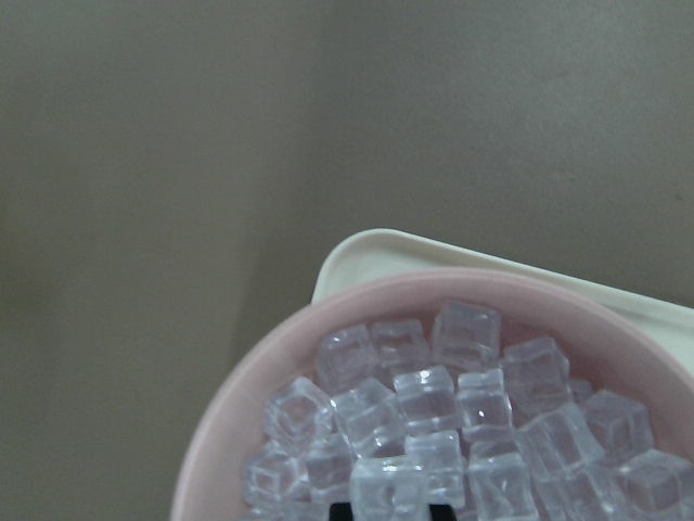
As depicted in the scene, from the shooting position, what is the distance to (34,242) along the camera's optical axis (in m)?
0.30

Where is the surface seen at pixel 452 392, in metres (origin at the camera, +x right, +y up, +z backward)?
(0.044, -0.056, -0.210)

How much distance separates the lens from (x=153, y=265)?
11.52 inches

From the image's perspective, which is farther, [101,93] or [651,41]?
[101,93]

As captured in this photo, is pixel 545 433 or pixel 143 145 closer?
pixel 545 433

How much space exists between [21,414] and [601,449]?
1.007 ft

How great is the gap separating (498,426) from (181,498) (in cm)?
12.4

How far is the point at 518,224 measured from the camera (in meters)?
0.27

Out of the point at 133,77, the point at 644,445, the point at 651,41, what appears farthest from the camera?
the point at 133,77

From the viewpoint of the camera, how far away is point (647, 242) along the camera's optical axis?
26.3 centimetres

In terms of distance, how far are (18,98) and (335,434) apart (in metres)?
0.28

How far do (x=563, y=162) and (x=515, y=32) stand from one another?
79 millimetres

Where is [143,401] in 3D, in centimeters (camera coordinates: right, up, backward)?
(-11.7, -8.1, -28.6)

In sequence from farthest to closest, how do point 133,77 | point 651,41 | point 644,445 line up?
1. point 133,77
2. point 651,41
3. point 644,445

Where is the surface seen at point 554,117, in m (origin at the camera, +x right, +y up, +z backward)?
(0.113, 0.077, -0.275)

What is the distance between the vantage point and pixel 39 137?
0.31 m

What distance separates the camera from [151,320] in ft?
0.95

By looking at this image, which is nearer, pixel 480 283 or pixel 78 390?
pixel 480 283

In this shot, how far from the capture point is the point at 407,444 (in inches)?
8.16

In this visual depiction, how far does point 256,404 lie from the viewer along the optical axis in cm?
20.7

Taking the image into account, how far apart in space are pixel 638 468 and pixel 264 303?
0.19m

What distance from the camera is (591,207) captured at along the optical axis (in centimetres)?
26.8
